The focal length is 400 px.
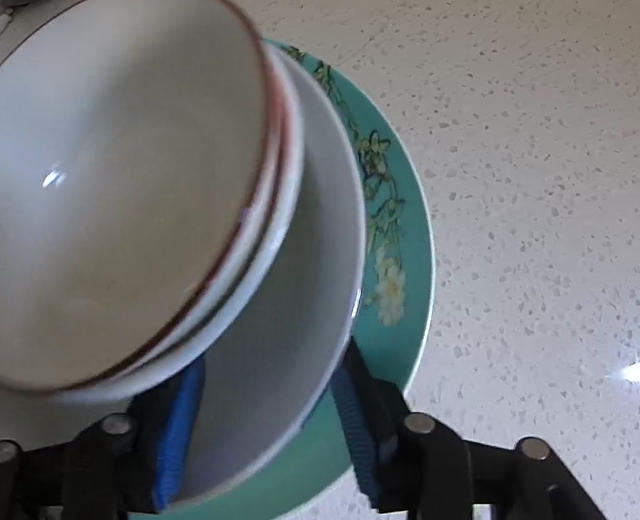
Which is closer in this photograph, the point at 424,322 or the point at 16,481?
the point at 16,481

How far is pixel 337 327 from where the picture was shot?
0.101 meters

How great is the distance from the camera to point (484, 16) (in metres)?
0.181

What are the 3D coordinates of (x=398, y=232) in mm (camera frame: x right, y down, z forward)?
(26, -9, 130)

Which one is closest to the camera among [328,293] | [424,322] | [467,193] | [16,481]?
[16,481]

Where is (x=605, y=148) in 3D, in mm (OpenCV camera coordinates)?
(143, -52, 157)

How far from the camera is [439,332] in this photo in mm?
151

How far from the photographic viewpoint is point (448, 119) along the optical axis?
0.565 ft

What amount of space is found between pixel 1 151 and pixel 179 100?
7.1 cm

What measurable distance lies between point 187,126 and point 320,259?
6.2cm

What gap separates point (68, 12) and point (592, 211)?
22.2 cm

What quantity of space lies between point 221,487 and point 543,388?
0.127 m

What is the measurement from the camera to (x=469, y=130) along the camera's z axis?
170mm

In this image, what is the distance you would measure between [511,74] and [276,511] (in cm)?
20.9

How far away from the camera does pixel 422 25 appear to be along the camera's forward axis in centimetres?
18.5

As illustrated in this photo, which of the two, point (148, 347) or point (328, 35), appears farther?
point (328, 35)

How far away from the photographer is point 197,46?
10.2 centimetres

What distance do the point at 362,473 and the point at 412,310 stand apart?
58 millimetres

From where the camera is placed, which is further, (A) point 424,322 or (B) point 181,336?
(A) point 424,322

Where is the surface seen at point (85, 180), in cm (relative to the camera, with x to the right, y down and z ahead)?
(-8.6, -2.9, 12.9)

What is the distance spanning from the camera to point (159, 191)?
125 mm

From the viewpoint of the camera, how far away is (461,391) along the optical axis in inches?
5.74

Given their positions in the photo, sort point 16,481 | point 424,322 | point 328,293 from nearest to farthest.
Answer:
point 16,481 < point 328,293 < point 424,322
